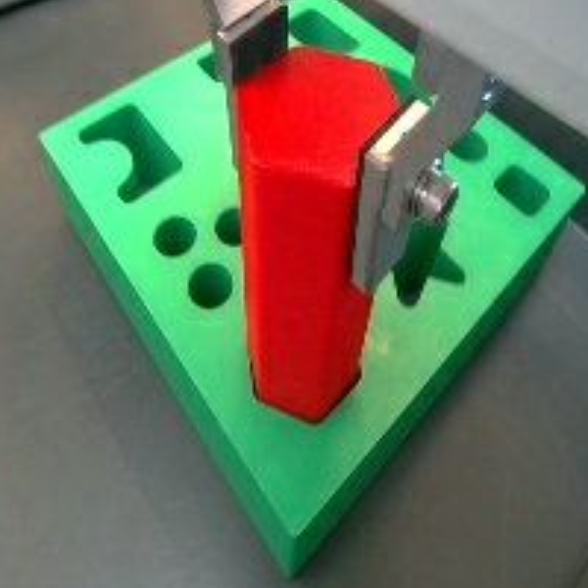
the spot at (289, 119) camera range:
127 mm.
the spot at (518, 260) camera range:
238 mm.
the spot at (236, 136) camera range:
140 mm.
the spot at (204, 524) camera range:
214 mm.
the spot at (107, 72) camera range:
383 mm.
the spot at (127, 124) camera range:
290 mm.
